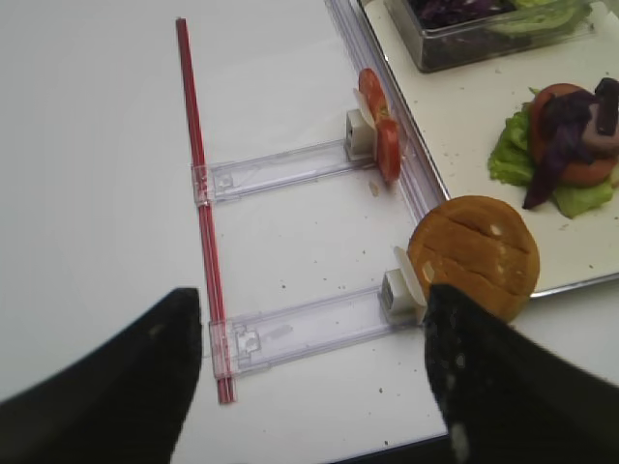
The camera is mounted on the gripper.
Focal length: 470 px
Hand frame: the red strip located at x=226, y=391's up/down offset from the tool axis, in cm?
15.4 cm down.
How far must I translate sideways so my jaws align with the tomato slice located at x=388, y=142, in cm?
5.7 cm right.
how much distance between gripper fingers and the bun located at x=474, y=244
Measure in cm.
About 20.1 cm.
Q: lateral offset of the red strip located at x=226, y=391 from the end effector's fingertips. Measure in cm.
5.4 cm left.
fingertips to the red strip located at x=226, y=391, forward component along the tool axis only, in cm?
About 14.4 cm.
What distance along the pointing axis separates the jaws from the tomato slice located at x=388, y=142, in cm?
About 23.0 cm.
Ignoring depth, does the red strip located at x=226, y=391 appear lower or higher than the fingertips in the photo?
Lower.
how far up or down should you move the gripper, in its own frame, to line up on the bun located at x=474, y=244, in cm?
5.7 cm down.
